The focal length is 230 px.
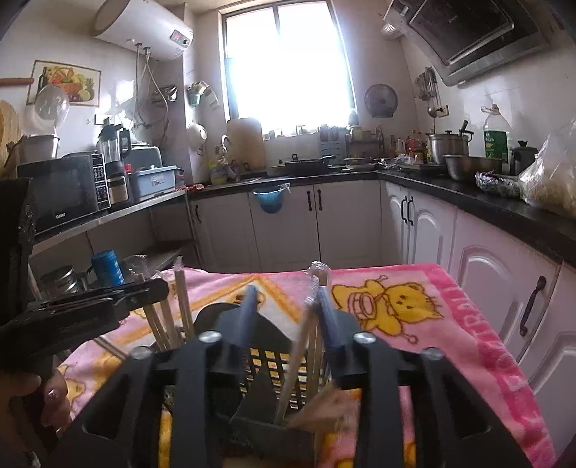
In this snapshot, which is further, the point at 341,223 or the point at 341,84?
the point at 341,84

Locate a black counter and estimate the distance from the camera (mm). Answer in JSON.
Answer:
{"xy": [479, 203], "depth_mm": 392}

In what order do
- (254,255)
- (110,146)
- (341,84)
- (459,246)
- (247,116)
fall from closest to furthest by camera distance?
1. (459,246)
2. (110,146)
3. (254,255)
4. (341,84)
5. (247,116)

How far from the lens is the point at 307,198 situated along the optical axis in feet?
4.566

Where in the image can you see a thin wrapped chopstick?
[300, 351]

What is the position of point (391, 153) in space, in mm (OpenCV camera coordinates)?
(817, -634, 1627)

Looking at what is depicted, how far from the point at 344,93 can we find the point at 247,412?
215.4 cm

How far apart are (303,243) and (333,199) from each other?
0.337 m

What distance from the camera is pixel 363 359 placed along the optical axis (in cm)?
7.0

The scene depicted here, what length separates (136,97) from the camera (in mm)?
1228

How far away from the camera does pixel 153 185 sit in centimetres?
118.8

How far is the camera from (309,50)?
163.9 cm

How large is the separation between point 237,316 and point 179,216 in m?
1.607

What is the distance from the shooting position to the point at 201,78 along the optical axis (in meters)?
1.703

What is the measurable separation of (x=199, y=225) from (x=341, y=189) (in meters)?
0.965

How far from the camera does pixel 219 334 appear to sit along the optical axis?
83mm

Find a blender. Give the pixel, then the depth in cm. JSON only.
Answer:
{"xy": [115, 146], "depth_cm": 85.9}

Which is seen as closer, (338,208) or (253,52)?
(338,208)

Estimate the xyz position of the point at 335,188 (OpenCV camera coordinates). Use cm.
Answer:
(28.6, -27.0, 135.6)

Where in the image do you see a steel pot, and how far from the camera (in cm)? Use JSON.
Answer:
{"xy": [448, 146], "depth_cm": 87.9}

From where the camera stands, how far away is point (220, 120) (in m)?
1.817

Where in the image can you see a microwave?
(67, 188)

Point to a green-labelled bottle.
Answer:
(496,136)
